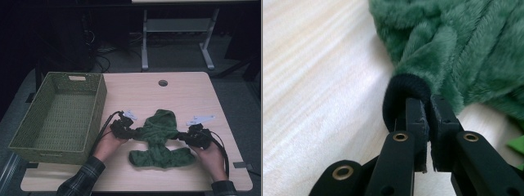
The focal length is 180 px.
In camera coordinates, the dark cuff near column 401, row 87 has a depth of 4 in.
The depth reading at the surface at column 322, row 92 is 5 in.
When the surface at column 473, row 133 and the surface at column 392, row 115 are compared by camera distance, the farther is the surface at column 392, row 115.
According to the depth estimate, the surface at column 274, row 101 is 5 in from the camera.
